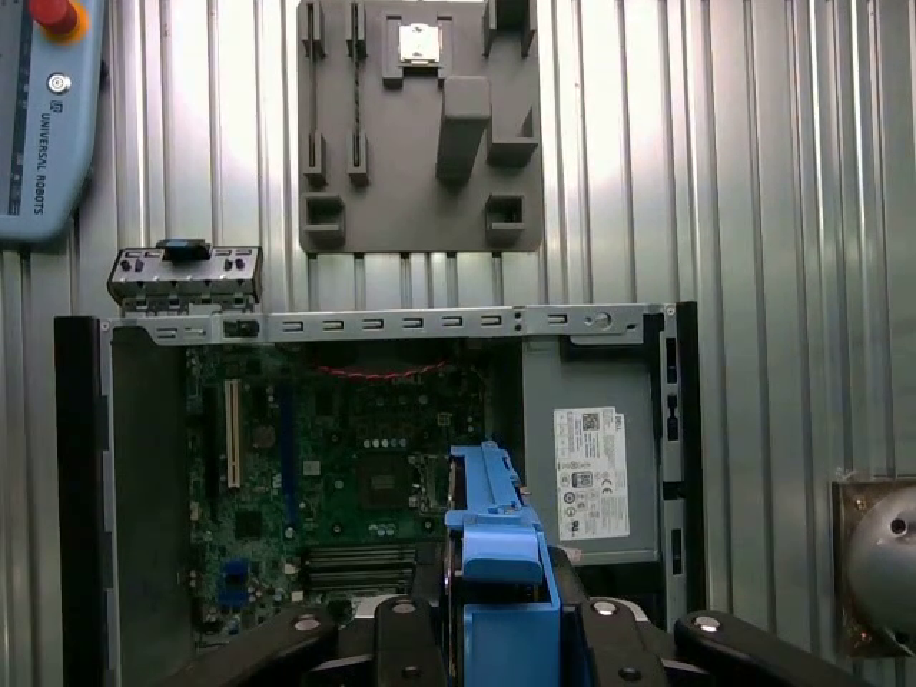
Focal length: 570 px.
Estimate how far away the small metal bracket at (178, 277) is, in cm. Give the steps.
Actual size ≈ 9.1 cm
Edges: (109, 277), (259, 277)
Size in the image = 259 - 109 = 150 px
Distance from the camera = focal length * actual size / size in the image = 570 * 9.1 / 150 = 34.6 cm
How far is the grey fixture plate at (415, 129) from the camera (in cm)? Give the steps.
Actual size ≈ 20.3 cm
Edges: (299, 126), (541, 126)
Size in the image = 541 - 299 = 242 px
Distance from the camera = focal length * actual size / size in the image = 570 * 20.3 / 242 = 47.8 cm
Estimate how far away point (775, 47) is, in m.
0.515
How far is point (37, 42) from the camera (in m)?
0.440
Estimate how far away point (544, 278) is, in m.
0.499
